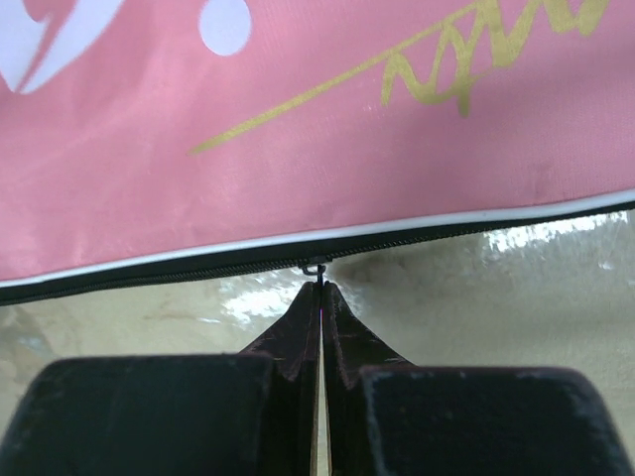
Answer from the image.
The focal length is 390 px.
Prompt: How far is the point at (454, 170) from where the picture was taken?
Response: 4.8 inches.

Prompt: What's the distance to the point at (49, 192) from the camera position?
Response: 6.8 inches.

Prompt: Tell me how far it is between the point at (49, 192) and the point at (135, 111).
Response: 2.4 inches.

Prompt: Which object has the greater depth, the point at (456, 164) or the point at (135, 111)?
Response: The point at (135, 111).

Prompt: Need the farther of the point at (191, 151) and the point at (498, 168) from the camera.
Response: The point at (191, 151).

